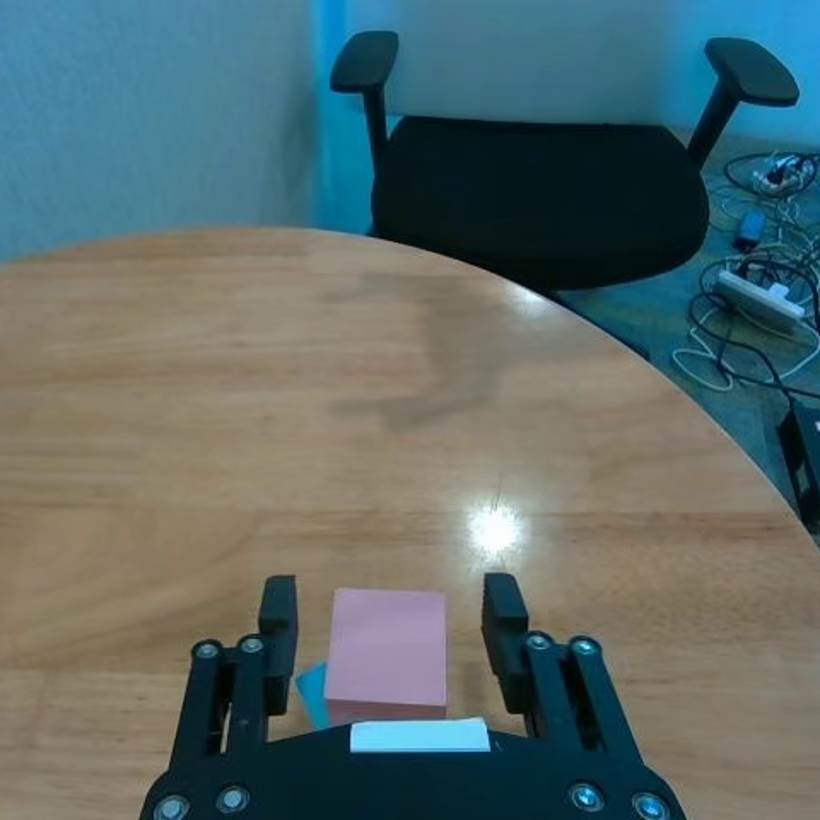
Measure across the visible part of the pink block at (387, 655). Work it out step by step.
Actual size ≈ 2.7 cm
Edges: (328, 655), (446, 655)
Apparent size = 446 - 328 = 118 px
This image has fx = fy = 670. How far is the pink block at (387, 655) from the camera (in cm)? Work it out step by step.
Distance = focal length · actual size / apparent size = 670 · 2.7 / 118 = 15.3 cm
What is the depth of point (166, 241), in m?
0.46
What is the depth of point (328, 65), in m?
1.21
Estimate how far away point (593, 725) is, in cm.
12.5
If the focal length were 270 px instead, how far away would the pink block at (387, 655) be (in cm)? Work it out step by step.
Distance = focal length · actual size / apparent size = 270 · 2.7 / 118 = 6.2 cm
